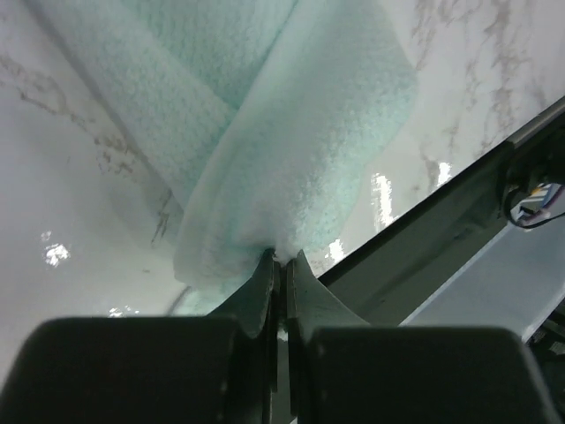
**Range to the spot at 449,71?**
approx. 24.4 cm

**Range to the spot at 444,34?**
approx. 22.6 cm

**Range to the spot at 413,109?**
approx. 23.6 cm

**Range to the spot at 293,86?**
approx. 14.2 cm

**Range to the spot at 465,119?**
approx. 28.0 cm

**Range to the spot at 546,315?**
approx. 78.4 cm

